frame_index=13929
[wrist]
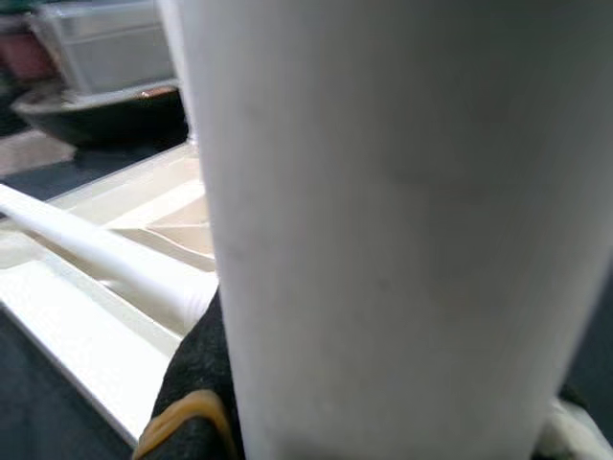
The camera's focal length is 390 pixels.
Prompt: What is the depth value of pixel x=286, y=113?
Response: about 4.3 cm

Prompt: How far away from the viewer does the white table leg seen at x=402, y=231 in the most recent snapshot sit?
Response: about 4.4 cm

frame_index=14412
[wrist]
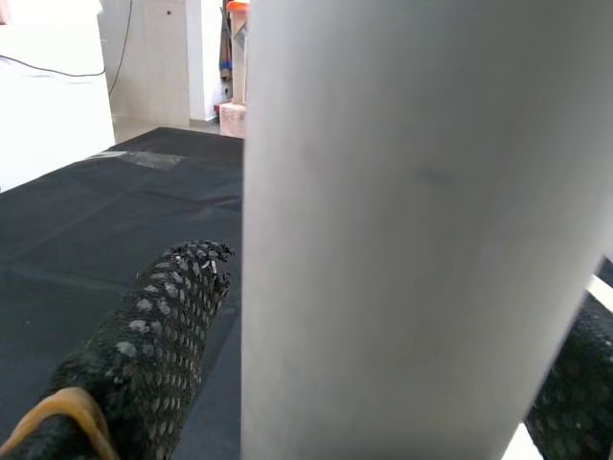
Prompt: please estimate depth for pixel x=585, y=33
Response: about 3.8 cm

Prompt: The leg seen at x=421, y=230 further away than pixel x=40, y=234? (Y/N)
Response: N

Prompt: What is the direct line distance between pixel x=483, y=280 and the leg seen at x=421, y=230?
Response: about 1.1 cm

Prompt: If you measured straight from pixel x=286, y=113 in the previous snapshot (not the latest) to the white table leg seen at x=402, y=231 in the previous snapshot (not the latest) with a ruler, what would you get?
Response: about 1.8 cm

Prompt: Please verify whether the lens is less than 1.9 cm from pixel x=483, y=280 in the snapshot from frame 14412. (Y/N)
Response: N

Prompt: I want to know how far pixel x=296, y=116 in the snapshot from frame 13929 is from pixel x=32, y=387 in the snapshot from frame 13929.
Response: about 32.1 cm

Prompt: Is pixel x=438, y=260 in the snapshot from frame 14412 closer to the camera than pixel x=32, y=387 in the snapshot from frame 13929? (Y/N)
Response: Y

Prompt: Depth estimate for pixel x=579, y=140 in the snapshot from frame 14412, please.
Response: about 4.1 cm

